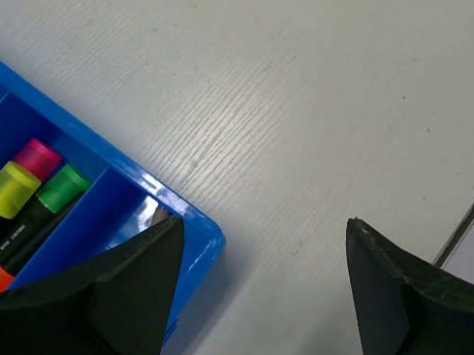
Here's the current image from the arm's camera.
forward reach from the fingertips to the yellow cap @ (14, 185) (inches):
3
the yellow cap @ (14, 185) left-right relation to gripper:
left
